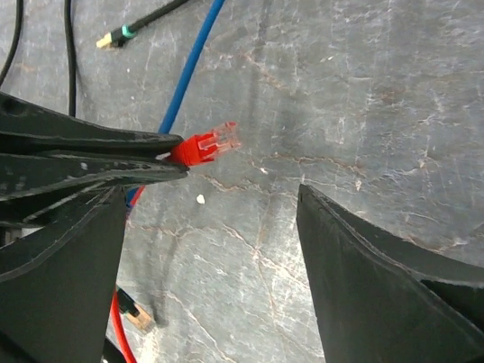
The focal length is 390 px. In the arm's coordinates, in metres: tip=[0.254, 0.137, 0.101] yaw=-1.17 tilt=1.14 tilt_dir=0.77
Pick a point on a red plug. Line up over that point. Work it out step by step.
Red plug: at (206, 146)
Going straight down, the gripper lands at: (314, 194)
Error right in the image ≈ -0.014 m
Error up in the image ≈ 0.021 m
Image right, in the arm's axes = (cos(yaw), sin(yaw)) = (cos(-1.17), sin(-1.17)) = (0.390, -0.921)
Image up, in the arm's axes = (-sin(yaw), cos(yaw)) = (0.921, 0.390)
Move = error right × image right + error up × image up = -0.014 × (0.390, -0.921) + 0.021 × (0.921, 0.390) = (0.014, 0.021) m
Goal = tip + move = (0.254, 0.137) + (0.014, 0.021) = (0.268, 0.158) m
Length of the move = √(0.014² + 0.021²) = 0.025 m
Already lined up (within 0.02 m)? 0.025 ≥ 0.02, so no
